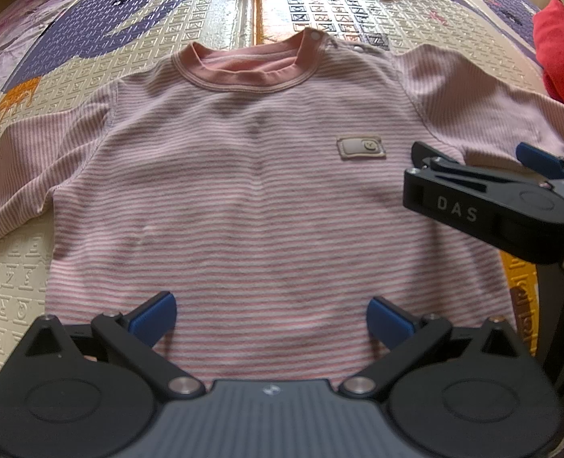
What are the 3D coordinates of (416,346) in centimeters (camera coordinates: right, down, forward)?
(3.8, 3.3, 7.4)

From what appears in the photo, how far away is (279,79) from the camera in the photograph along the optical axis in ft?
0.716

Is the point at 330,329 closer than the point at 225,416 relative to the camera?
No

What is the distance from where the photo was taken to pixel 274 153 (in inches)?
7.58

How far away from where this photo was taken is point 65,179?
0.586 feet

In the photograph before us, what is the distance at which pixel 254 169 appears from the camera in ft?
0.622

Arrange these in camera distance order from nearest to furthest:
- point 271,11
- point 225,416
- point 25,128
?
point 225,416 → point 25,128 → point 271,11

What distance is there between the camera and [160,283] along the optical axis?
154 mm

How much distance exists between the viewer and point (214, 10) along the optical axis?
11.30 inches

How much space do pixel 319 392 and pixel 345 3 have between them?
40.3cm

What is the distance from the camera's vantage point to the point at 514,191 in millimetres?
100

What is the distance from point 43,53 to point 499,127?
593mm

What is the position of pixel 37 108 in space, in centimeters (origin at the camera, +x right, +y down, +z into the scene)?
(-27.1, -13.5, 22.9)

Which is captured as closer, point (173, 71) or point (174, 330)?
point (174, 330)

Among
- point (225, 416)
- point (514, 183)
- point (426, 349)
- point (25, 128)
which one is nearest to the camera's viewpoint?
point (225, 416)

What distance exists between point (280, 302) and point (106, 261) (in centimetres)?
10.7

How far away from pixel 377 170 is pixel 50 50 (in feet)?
1.578

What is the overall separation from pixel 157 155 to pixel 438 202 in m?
0.172

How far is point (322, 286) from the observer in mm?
156

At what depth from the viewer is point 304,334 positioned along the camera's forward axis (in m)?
0.145

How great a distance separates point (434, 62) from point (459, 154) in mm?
97

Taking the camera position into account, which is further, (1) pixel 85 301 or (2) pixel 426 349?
(1) pixel 85 301

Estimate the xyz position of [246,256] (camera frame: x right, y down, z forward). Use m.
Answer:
(-0.020, 0.015, 0.162)
